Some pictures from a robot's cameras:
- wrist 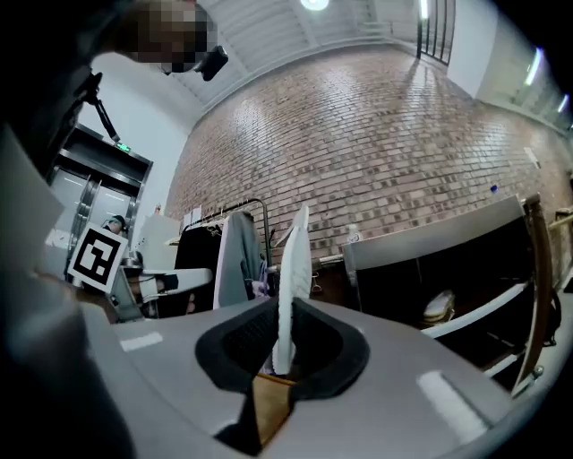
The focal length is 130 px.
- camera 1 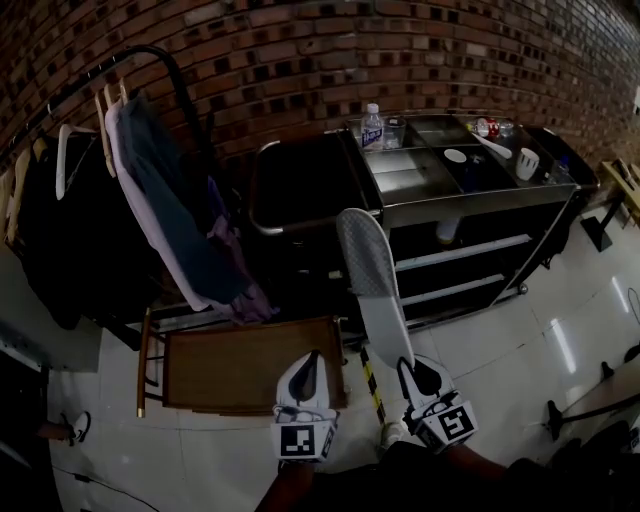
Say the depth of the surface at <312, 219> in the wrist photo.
36.0 inches
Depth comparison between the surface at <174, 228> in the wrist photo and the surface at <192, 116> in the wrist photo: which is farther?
The surface at <192, 116> in the wrist photo
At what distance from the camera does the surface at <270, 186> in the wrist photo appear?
44.4 inches
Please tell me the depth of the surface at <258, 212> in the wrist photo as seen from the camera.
43.9 inches
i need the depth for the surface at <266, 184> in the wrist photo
45.5 inches
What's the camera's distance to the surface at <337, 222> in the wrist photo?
33.0 inches
